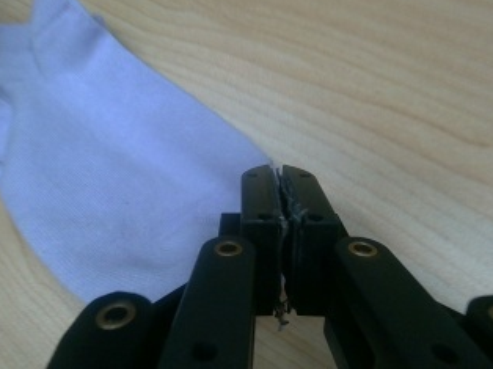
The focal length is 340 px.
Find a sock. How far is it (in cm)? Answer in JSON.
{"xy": [113, 164], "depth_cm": 13.9}
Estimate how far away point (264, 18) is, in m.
0.174
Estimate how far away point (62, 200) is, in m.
0.136
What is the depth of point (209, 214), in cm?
11.5
